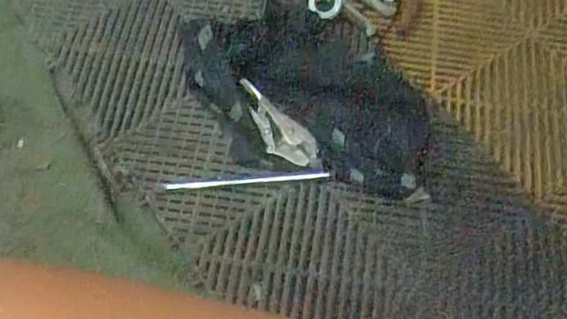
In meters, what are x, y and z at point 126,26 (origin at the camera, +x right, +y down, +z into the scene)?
(-0.232, -0.196, 0.877)

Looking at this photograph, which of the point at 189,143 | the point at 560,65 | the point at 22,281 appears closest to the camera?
the point at 22,281

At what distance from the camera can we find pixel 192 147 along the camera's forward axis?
0.788 metres

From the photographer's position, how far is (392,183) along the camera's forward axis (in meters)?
0.752

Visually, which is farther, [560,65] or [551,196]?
[560,65]

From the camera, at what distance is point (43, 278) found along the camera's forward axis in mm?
246

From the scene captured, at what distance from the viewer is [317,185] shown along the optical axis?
75.7cm

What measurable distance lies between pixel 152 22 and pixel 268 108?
228mm

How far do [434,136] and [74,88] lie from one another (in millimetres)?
512

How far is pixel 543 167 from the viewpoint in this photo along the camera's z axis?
0.796m

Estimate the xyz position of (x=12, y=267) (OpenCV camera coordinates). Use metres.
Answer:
(-0.115, 0.046, 0.246)

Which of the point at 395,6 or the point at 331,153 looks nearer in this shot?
the point at 331,153

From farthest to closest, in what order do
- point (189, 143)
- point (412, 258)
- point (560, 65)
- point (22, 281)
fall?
point (560, 65) → point (189, 143) → point (412, 258) → point (22, 281)

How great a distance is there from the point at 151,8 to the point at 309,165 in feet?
1.125

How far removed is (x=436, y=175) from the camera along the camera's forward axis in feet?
2.505

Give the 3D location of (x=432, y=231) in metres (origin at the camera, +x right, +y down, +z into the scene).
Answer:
(0.181, 0.088, 0.736)

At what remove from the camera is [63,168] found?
77.4cm

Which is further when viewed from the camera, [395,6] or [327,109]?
[395,6]

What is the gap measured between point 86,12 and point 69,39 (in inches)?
2.71

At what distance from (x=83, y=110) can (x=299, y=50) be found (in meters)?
0.322

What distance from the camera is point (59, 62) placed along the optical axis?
0.857m

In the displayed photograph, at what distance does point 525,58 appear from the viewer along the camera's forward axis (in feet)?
2.885

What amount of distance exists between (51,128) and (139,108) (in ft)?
0.418
